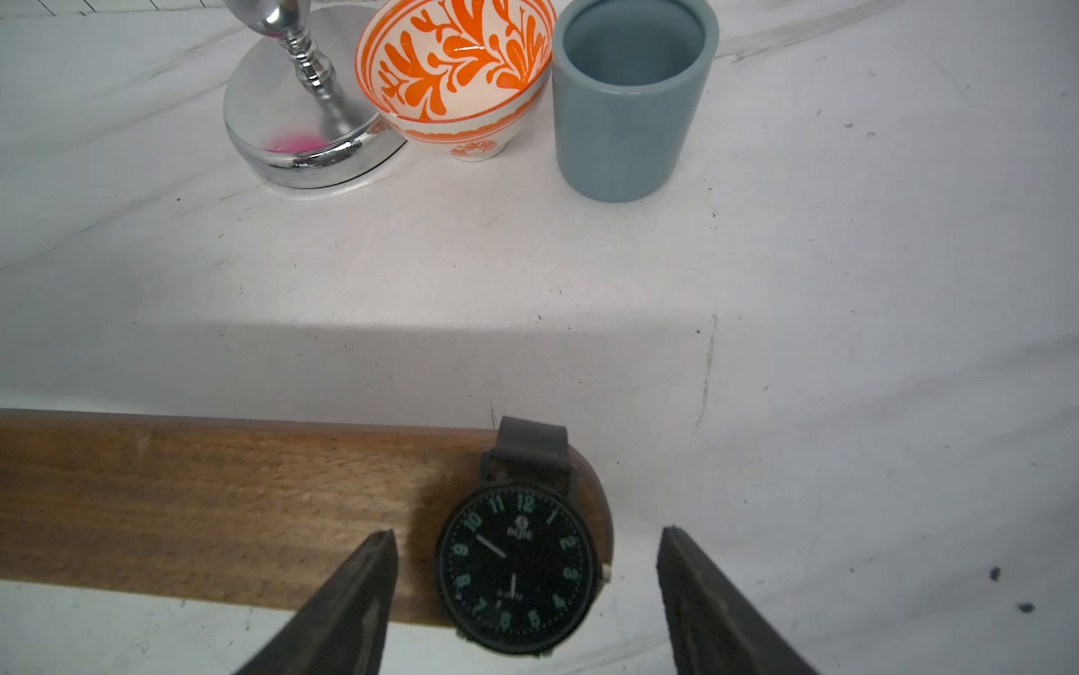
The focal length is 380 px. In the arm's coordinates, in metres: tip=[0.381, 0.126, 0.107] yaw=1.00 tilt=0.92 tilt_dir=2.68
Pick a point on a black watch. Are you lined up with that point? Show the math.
Black watch: at (517, 564)
Going straight down, the gripper lands at: (526, 553)
Offset right in the picture ≈ -0.002 m
Offset up in the picture ≈ -0.002 m
Picture right, in the arm's axes = (cos(yaw), sin(yaw)) = (cos(1.00), sin(1.00)) = (0.540, 0.841)
Picture up, in the arm's axes = (-sin(yaw), cos(yaw)) = (-0.841, 0.540)
Move = offset right × picture right + offset up × picture up = -0.002 × (0.540, 0.841) + (-0.002) × (-0.841, 0.540) = (0.001, -0.003) m
Goal = tip + move = (0.381, 0.126) + (0.001, -0.003) = (0.382, 0.123) m
Length of the move = √(0.001² + (-0.003)²) = 0.003 m
Lined up (within 0.02 m)? 0.003 < 0.02, so yes
